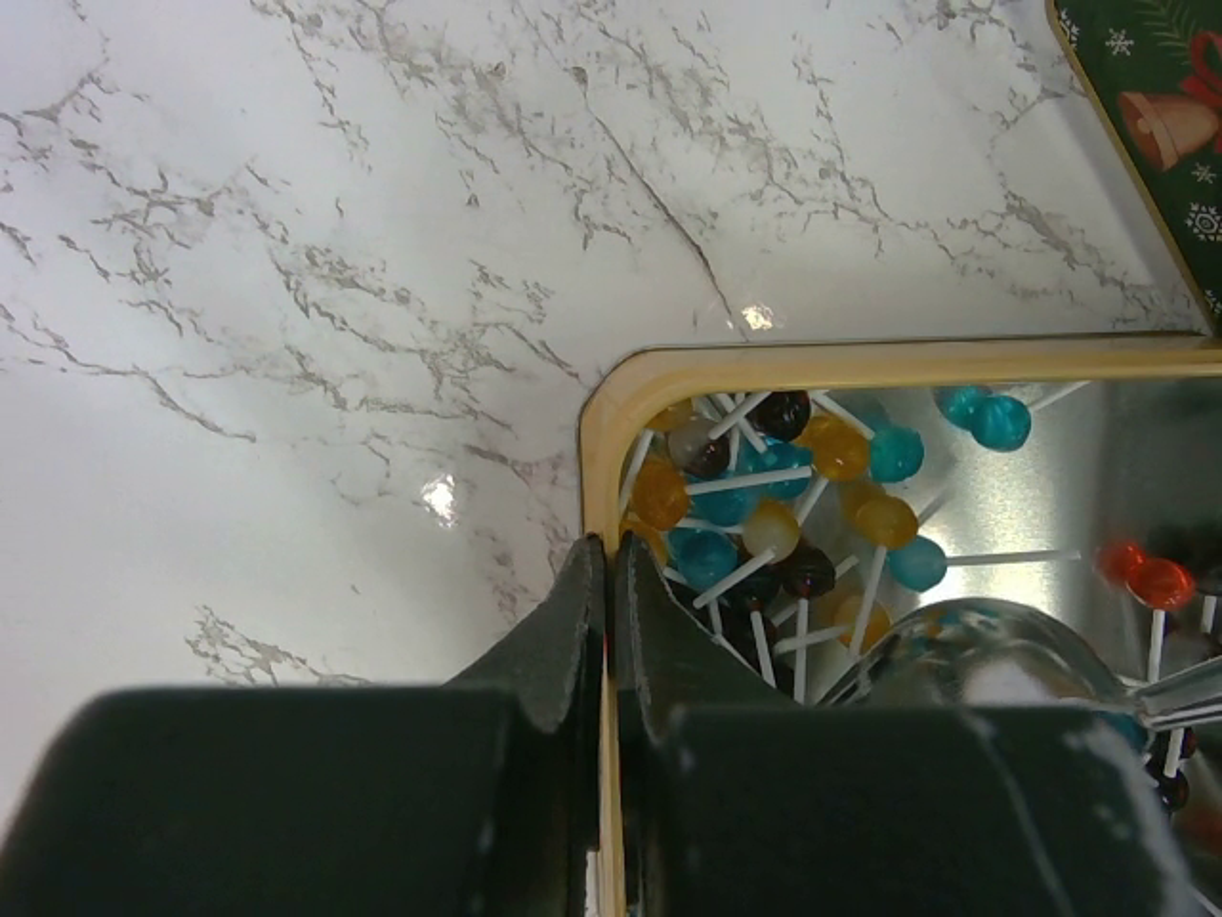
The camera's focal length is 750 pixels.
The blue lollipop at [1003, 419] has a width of 13 millimetres.
